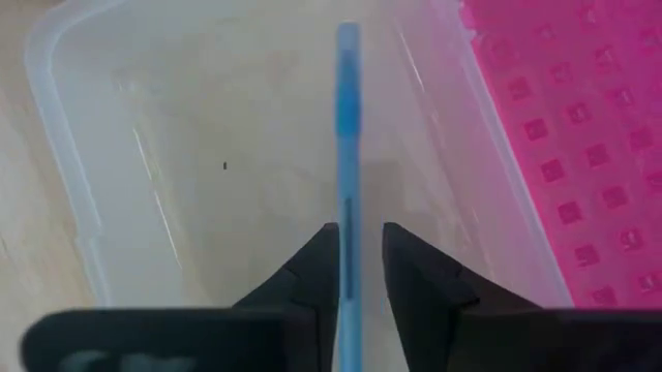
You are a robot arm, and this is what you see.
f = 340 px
i need the depth for point (362, 196)
(Unit: millimetres) Number only.
Answer: 133
Note to self: check how much farther the blue pen at (348, 123) is from the camera than point (324, 330). (Unit: millimetres) Number only.
Answer: 61
What's the 3D distance point (303, 190) to point (116, 204)? (Unit: millimetres) Number only.
Answer: 81
How much distance lies between the blue pen at (348, 123) and point (24, 130), point to point? (Unit: millimetres) Number only.
Answer: 142
Estimate depth: point (24, 130). (Unit: millimetres) Number only.
Answer: 146
Estimate how far from the lens point (303, 190) is. (Unit: millimetres) Number only.
Answer: 136
How far is point (116, 204) from me, looking through this camera? (Unit: millimetres) Number only.
Answer: 142
